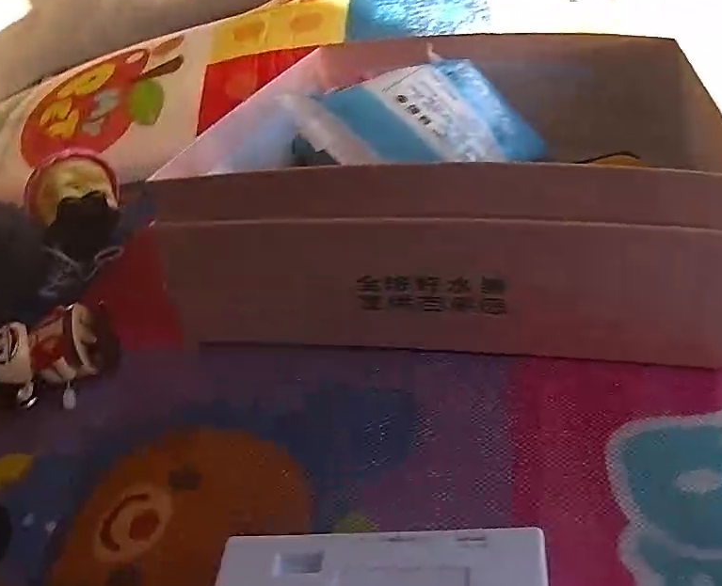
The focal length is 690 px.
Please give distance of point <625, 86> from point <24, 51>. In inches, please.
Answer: Estimated: 62.6 inches.
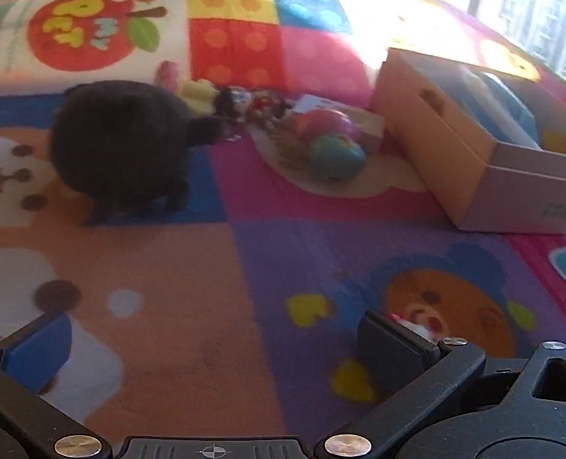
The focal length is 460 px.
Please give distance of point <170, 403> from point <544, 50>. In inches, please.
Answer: Estimated: 121.3 inches.
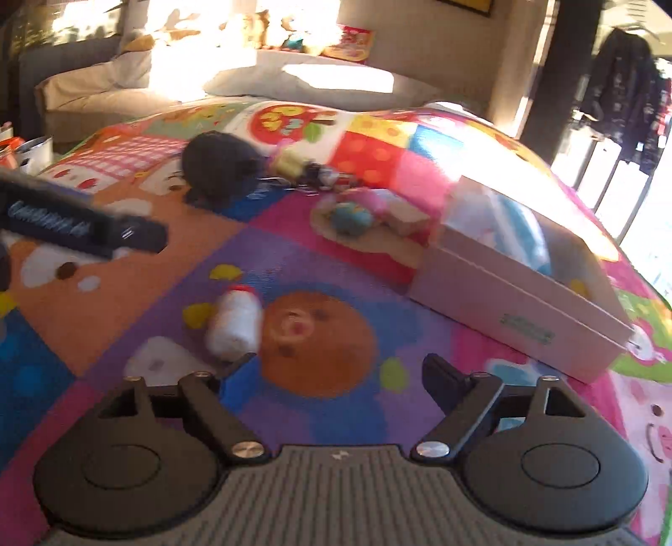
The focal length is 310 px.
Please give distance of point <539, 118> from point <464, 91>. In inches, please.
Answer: Estimated: 18.5 inches.
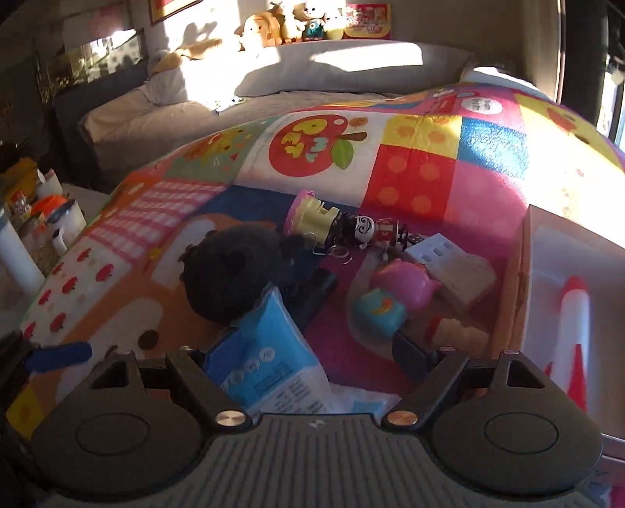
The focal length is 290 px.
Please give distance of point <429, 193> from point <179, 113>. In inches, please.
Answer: Estimated: 58.0 inches.
